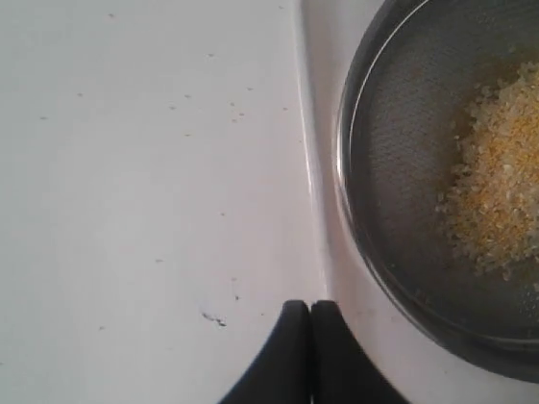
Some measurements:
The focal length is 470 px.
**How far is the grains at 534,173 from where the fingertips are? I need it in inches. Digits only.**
6.8

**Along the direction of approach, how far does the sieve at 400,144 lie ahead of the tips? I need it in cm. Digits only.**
15.0

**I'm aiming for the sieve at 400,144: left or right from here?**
right

